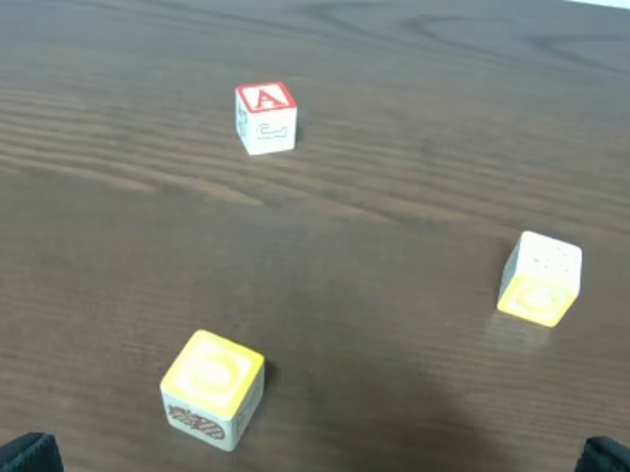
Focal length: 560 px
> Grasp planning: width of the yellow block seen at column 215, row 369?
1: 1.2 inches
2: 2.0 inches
1
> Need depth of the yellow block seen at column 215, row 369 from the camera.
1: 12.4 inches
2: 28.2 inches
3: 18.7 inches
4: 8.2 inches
4
